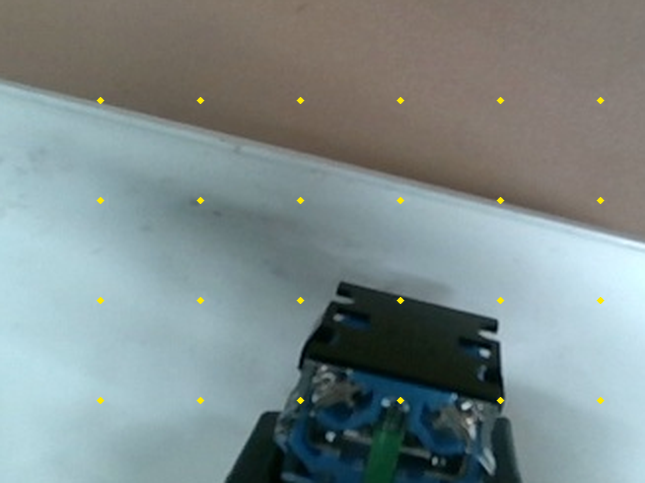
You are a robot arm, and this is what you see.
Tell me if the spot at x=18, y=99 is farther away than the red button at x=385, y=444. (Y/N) Y
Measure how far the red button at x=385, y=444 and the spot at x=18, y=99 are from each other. The distance separating the red button at x=385, y=444 and the spot at x=18, y=99 is roughly 0.124 m.
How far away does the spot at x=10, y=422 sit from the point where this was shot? The camera sees the spot at x=10, y=422 at a depth of 0.217 m.
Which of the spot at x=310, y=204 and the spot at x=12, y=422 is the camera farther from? When the spot at x=310, y=204 and the spot at x=12, y=422 are compared by camera distance, the farther is the spot at x=12, y=422.
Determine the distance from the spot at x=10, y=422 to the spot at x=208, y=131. The real-world distance between the spot at x=10, y=422 and the spot at x=208, y=131 is approximately 0.154 m.
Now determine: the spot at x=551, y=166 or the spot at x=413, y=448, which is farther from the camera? Checking the spot at x=551, y=166 against the spot at x=413, y=448, the farther from the camera turns out to be the spot at x=551, y=166.
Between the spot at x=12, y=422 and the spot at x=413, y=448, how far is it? From the spot at x=413, y=448 to the spot at x=12, y=422 it is 0.129 m.
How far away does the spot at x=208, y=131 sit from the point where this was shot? From where the picture was taken, the spot at x=208, y=131 is about 0.334 m away.
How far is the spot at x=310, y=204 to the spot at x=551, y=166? The Euclidean distance from the spot at x=310, y=204 to the spot at x=551, y=166 measures 0.154 m.
